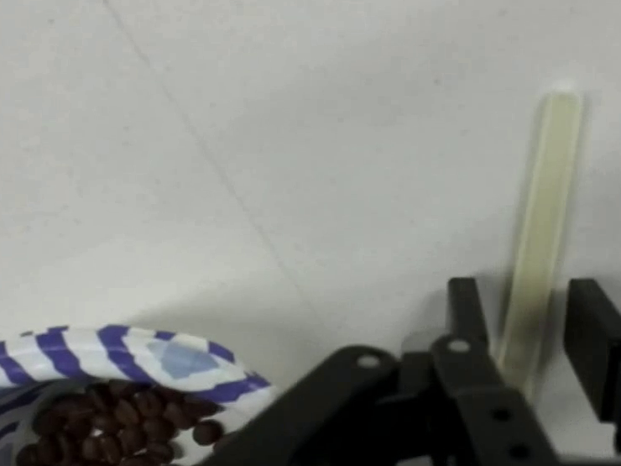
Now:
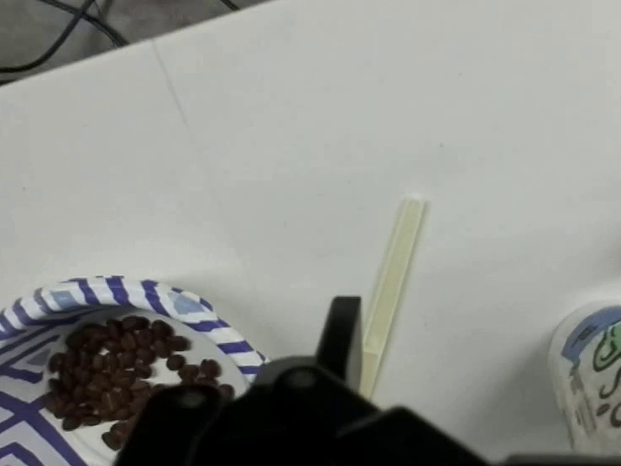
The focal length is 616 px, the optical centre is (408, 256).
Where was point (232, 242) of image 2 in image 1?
[252, 228]
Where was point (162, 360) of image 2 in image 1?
[186, 432]
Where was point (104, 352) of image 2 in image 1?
[96, 432]
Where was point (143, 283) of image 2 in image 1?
[101, 333]
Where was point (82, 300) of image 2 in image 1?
[4, 380]
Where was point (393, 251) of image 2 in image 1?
[535, 196]
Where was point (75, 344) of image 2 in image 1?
[46, 430]
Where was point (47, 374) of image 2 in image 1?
out of view
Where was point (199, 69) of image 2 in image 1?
out of view
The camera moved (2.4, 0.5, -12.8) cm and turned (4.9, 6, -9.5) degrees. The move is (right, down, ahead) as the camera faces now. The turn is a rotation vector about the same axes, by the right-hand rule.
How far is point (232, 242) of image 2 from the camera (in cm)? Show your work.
Match in image 1: (252, 228)
Lens distortion: small
Without the rotation = (252, 228) rotated by (-4.9, -6, 9.5) degrees = (185, 249)
Disparity in x = 185 - 232 = -47 px
Pixels from centre = 185 - 408 = -223 px
Depth = (focal length * move right - pixels from centre * move ahead) / disparity = (616 * 2.4 - (-223) * (-12.8)) / (-47) = (1478.4 - 2854.4) / (-47) = -1376 / (-47) = 29.3 cm
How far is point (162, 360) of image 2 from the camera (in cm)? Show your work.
Match in image 1: (186, 432)
Lens distortion: small
Without the rotation = (186, 432) rotated by (-4.9, -6, 9.5) degrees = (70, 452)
Disparity in x = 70 - 162 = -92 px
Pixels from centre = 70 - 408 = -338 px
Depth = (focal length * move right - pixels from centre * move ahead) / disparity = (616 * 2.4 - (-338) * (-12.8)) / (-92) = (1478.4 - 4326.4) / (-92) = -2848 / (-92) = 31.0 cm
